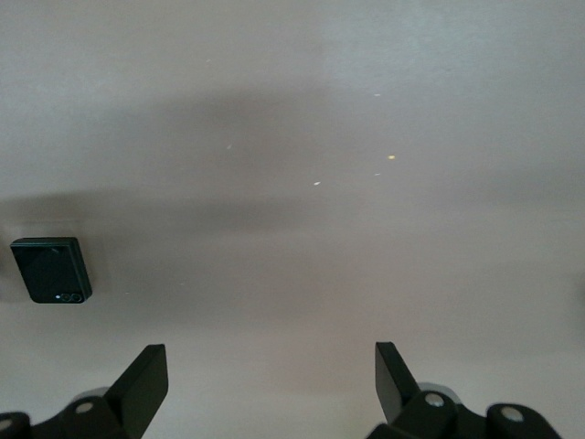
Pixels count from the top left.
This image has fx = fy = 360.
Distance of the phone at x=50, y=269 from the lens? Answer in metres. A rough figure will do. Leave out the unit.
0.41
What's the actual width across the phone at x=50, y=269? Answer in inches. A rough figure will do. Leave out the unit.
3
